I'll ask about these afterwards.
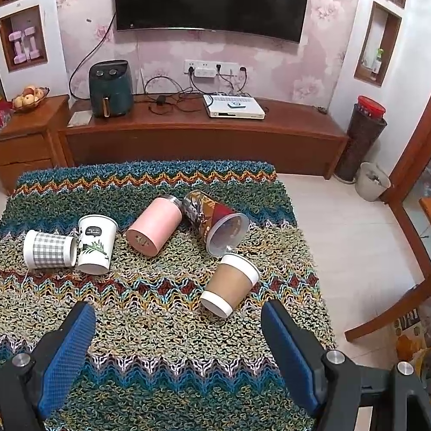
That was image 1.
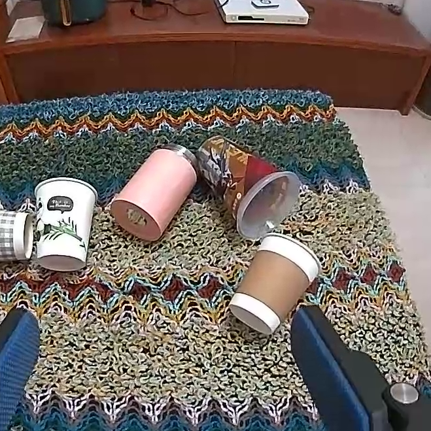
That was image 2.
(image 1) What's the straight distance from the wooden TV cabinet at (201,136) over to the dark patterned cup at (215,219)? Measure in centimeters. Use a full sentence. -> The dark patterned cup at (215,219) lies at a distance from the wooden TV cabinet at (201,136) of about 106.2cm.
